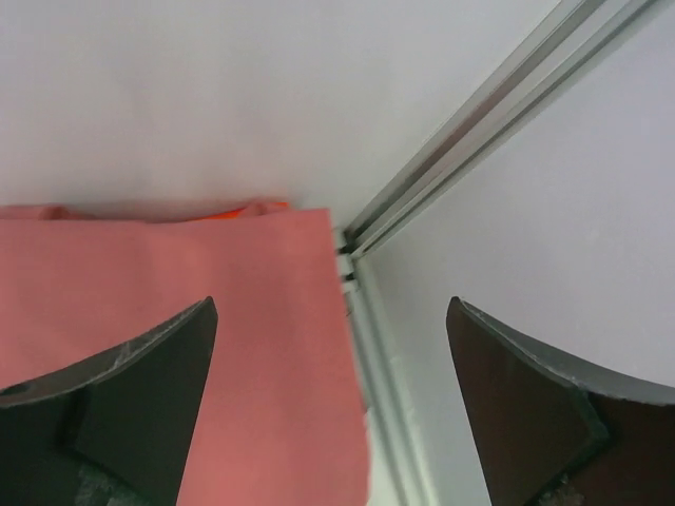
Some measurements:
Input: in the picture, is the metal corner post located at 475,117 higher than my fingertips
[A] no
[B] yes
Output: B
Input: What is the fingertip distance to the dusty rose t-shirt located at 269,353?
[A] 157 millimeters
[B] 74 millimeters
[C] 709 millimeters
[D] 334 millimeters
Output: A
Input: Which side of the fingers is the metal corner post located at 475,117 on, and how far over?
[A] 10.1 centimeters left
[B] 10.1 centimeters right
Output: B
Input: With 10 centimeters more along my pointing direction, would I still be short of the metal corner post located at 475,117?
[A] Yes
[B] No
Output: A
